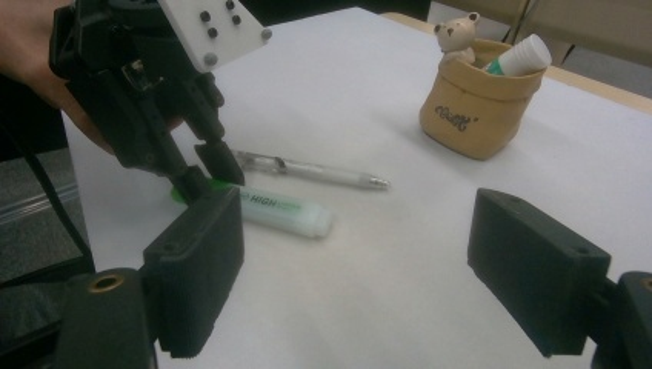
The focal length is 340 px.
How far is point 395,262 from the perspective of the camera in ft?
0.697

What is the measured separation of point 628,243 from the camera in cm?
22.4

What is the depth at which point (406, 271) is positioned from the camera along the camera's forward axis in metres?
0.207

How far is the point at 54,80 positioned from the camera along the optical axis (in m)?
0.172

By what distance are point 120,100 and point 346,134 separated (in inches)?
7.61

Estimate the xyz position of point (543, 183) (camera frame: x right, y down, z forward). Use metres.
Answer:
(0.176, -0.001, 0.267)

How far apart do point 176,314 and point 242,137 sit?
261 mm

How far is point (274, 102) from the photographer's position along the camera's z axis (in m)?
0.362

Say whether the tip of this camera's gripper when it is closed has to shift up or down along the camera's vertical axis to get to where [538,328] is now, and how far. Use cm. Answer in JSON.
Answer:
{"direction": "down", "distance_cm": 2.6}

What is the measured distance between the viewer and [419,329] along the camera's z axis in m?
0.181

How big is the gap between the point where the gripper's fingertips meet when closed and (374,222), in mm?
129

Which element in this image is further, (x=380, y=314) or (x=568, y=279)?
(x=380, y=314)

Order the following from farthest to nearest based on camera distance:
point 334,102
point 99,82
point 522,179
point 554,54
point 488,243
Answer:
point 554,54
point 334,102
point 522,179
point 99,82
point 488,243

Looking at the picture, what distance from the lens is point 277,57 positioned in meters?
0.449

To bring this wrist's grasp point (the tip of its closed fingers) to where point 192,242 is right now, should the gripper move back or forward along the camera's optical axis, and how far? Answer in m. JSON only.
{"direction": "back", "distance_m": 0.042}

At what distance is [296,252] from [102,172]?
0.606 ft

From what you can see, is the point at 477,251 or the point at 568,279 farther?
the point at 477,251

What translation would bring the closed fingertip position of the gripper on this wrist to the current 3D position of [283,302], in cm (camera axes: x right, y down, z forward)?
(-3.3, 6.1, 8.0)

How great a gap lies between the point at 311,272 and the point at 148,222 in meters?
0.124

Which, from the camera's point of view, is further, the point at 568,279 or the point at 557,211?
the point at 557,211

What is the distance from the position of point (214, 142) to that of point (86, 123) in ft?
0.249

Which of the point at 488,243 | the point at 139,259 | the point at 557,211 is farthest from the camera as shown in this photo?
the point at 557,211

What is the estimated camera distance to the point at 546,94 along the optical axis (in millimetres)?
378

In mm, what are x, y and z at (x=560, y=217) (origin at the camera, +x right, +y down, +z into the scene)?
(171, 24, 241)

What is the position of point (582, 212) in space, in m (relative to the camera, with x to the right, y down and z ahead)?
(0.189, 0.021, 0.244)

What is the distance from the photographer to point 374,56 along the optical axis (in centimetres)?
45.7

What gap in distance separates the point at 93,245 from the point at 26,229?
1110 mm
